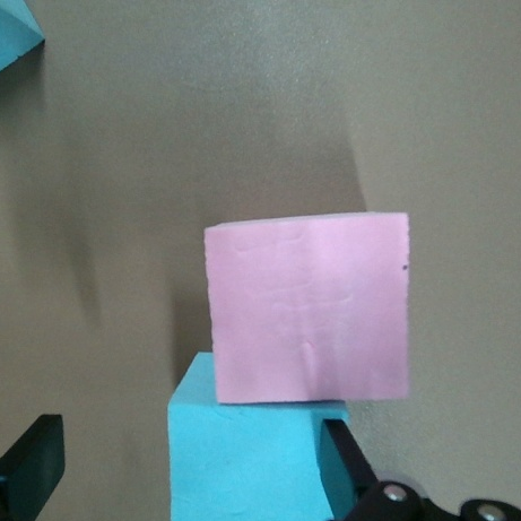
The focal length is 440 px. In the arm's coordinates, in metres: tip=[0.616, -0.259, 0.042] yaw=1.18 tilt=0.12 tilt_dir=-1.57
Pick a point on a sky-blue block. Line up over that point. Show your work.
Sky-blue block: pixel (243, 460)
Where the gripper would land: (193, 441)
Error right in the image ≈ 0.020 m
Error up in the image ≈ 0.001 m
Image right, in the arm's axes = (cos(yaw), sin(yaw)) = (cos(1.18), sin(1.18)) = (0.381, 0.925)
Image up, in the arm's axes = (-sin(yaw), cos(yaw)) = (-0.925, 0.381)
Move = error right * image right + error up * image up = 0.020 * (0.381, 0.925) + 0.001 * (-0.925, 0.381) = (0.007, 0.019) m
Target = tip + move = (0.616, -0.259) + (0.007, 0.019) = (0.623, -0.240) m
Distance to move = sqrt(0.007^2 + 0.019^2) = 0.02025 m
Lined up to begin with (within 0.02 m)? 0.02025 >= 0.02, so no
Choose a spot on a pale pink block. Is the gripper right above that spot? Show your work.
Pale pink block: pixel (309, 291)
Where the gripper would land: (193, 441)
Error right in the image ≈ 0.042 m
Error up in the image ≈ 0.059 m
Image right, in the arm's axes = (cos(yaw), sin(yaw)) = (cos(1.18), sin(1.18)) = (0.381, 0.925)
Image up, in the arm's axes = (-sin(yaw), cos(yaw)) = (-0.925, 0.381)
Move = error right * image right + error up * image up = 0.042 * (0.381, 0.925) + 0.059 * (-0.925, 0.381) = (-0.039, 0.061) m
Target = tip + move = (0.616, -0.259) + (-0.039, 0.061) = (0.577, -0.198) m
Distance to move = sqrt((-0.039)^2 + 0.061^2) = 0.072 m
Lined up (within 0.02 m)? 0.072 >= 0.02, so no
